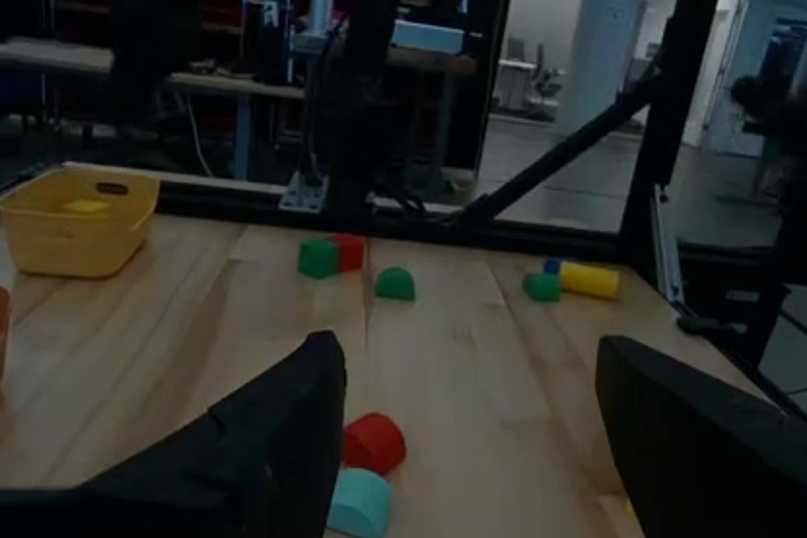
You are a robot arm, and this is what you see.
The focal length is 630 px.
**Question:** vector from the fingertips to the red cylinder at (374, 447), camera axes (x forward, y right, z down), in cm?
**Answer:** (25.1, -3.9, 8.9)

